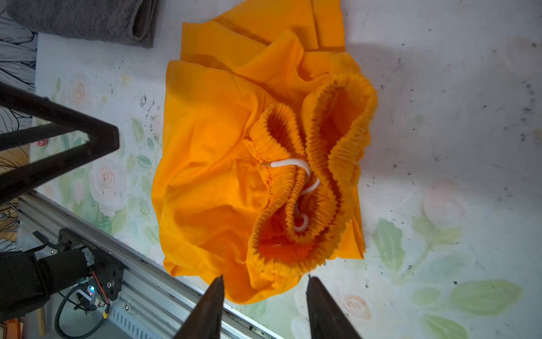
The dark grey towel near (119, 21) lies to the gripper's left.
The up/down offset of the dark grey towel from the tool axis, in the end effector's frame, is 154 mm up.
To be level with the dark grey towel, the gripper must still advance 281 mm.
